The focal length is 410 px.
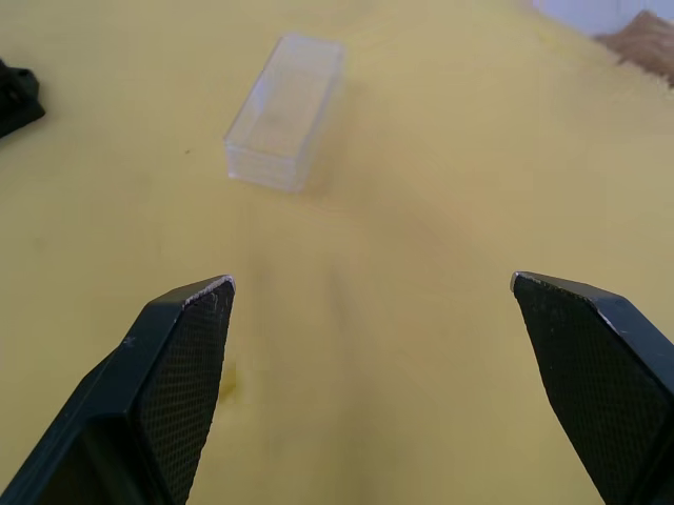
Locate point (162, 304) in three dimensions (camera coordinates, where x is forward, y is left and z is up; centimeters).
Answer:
(7.3, 3.2, -1.0)

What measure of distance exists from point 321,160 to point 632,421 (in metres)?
0.174

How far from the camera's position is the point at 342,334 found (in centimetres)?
15.7

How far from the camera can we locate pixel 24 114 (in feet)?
0.658

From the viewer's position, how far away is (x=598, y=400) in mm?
70

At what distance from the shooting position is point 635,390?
0.062 meters

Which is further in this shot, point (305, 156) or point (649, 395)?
point (305, 156)

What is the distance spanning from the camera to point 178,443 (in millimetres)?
67

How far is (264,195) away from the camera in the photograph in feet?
0.648

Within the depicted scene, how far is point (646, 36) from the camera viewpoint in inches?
12.89

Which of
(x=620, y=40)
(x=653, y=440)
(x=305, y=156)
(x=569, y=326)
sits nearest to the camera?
(x=653, y=440)

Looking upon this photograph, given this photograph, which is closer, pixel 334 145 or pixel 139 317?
pixel 139 317

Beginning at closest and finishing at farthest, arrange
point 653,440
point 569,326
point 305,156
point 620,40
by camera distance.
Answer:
point 653,440 < point 569,326 < point 305,156 < point 620,40

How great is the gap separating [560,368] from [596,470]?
0.061ft

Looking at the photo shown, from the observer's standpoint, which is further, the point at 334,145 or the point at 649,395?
the point at 334,145

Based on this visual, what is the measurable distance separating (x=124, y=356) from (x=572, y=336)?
78mm

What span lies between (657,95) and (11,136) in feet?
1.316

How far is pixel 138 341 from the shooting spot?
65 mm

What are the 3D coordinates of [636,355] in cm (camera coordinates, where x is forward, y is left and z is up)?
(6.2, -4.4, -1.6)

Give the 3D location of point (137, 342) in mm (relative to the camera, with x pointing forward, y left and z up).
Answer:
(65, 32, -14)

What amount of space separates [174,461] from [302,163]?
16.2 centimetres

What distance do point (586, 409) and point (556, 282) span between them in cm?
2.7

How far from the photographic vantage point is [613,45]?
32.7 centimetres
